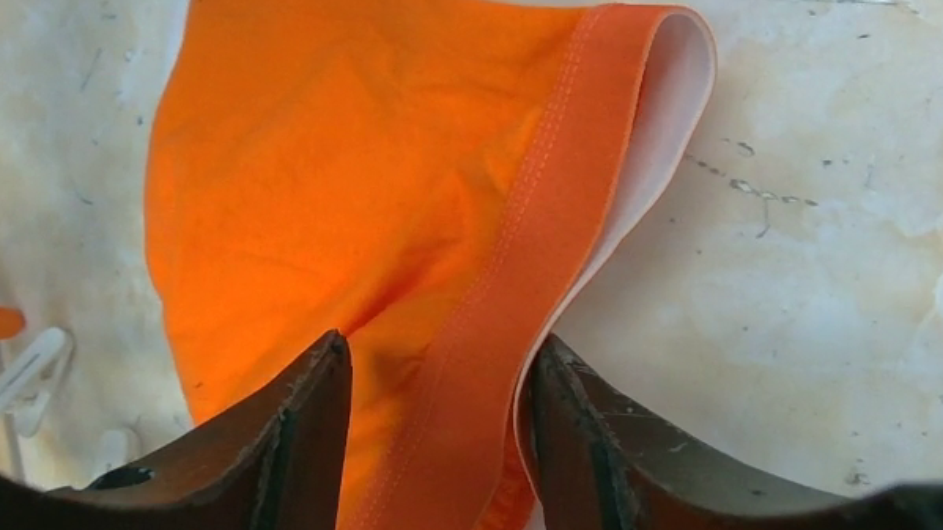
(1) Along the approach vector, what's the offset from the TCP to the underwear (cm)?
Solution: 6.3 cm
(2) Where does the underwear sit laterally compared with the fingertips (cm)?
Solution: left by 0.5 cm
